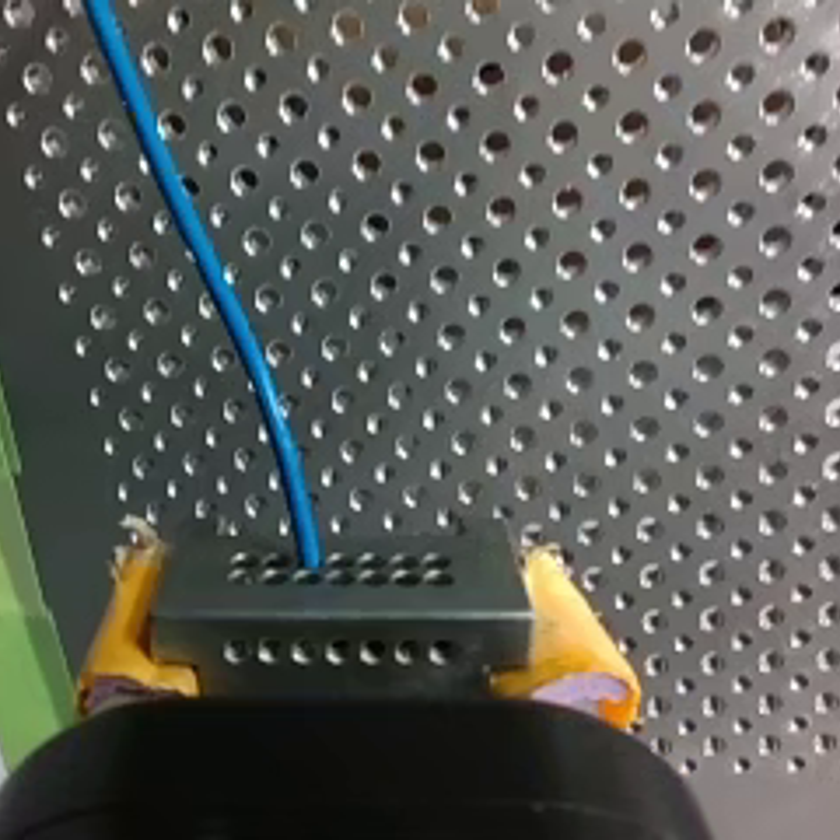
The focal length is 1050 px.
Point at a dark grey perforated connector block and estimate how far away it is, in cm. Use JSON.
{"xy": [348, 596], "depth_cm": 11.7}
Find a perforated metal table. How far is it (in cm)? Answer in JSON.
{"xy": [712, 351], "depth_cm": 34.1}
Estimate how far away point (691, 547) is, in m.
0.374
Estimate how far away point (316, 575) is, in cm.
12.2
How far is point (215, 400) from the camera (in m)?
0.376
